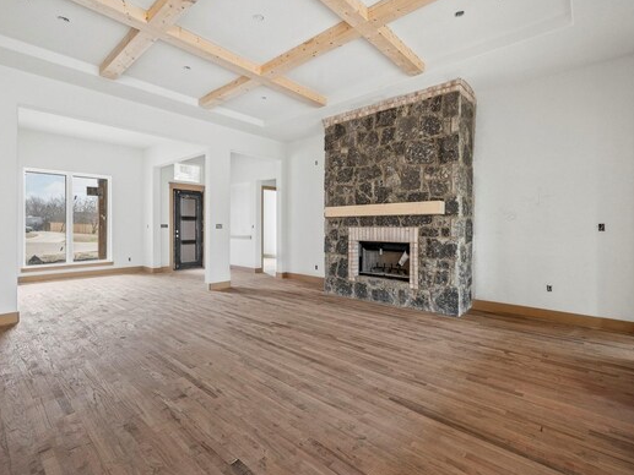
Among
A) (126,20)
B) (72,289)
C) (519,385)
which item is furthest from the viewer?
(72,289)

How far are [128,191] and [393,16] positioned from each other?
7730mm

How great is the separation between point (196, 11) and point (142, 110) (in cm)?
253

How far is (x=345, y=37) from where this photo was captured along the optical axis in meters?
3.30

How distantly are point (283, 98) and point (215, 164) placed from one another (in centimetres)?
184

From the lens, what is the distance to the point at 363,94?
4.76 m

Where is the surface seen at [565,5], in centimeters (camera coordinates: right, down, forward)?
(224, -210, 294)

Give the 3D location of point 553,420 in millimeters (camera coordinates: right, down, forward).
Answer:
(1436, 1108, 2043)

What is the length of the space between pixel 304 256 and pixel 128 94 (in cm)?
423

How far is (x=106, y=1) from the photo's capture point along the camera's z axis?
9.42 ft

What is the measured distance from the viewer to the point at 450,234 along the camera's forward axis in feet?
14.4

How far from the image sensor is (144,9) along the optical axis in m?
3.10

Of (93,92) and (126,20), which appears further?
(93,92)

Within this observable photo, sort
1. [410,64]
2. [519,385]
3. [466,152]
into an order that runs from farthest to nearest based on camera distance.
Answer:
1. [466,152]
2. [410,64]
3. [519,385]

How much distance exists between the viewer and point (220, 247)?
620cm

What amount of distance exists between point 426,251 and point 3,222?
5.29m

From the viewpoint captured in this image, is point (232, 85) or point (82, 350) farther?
point (232, 85)

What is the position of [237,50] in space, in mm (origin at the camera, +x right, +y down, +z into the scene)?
(-924, -2179, 3830)

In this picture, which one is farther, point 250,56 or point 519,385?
point 250,56

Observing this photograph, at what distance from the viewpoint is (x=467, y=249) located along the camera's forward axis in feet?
15.2

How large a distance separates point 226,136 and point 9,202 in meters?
3.36

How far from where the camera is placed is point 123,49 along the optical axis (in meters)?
3.58

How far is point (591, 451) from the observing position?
1772mm
